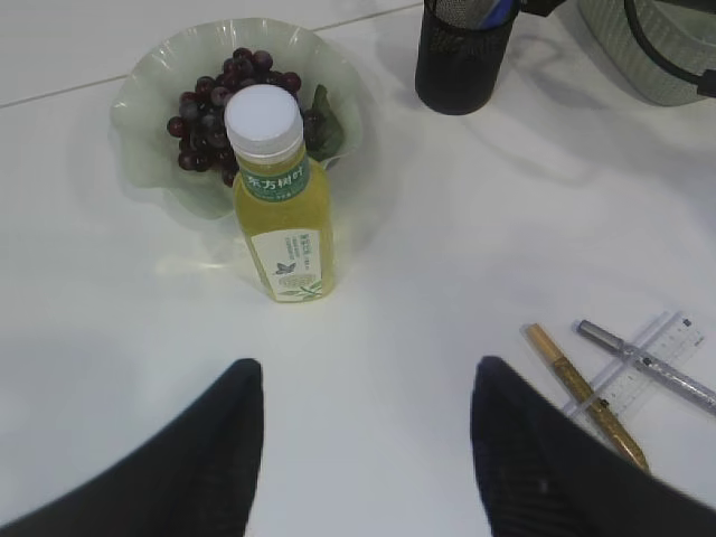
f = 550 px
(1) If I drew a straight line from the spot at (425, 94) to the spot at (651, 178), how long would it be?
A. 0.23m B. 0.76m C. 0.41m
Solution: A. 0.23m
(2) The spot at (373, 81): how much farther than the spot at (305, 313)?
A. 0.06m B. 0.12m C. 0.03m
Solution: B. 0.12m
(3) What distance is the spot at (24, 399) from the camera at?
A. 0.11m B. 0.21m C. 0.84m D. 0.42m
Solution: D. 0.42m
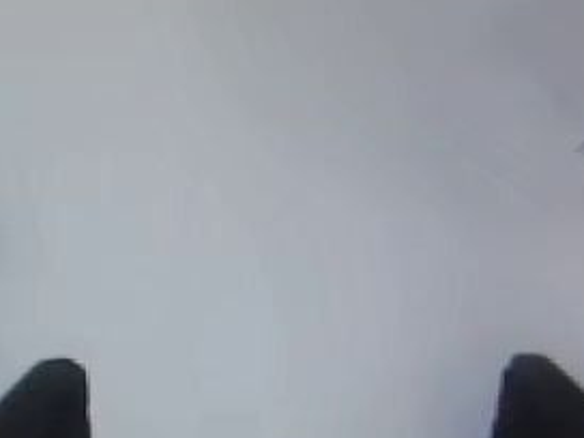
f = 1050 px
(4) If I drew a straight line from the spot at (501, 346) to the spot at (222, 286), how long would it be?
A. 0.07m B. 0.03m C. 0.04m D. 0.11m
Solution: D. 0.11m
(5) What distance is the spot at (140, 318) from the camera at?
A. 0.22m B. 0.39m
Solution: B. 0.39m
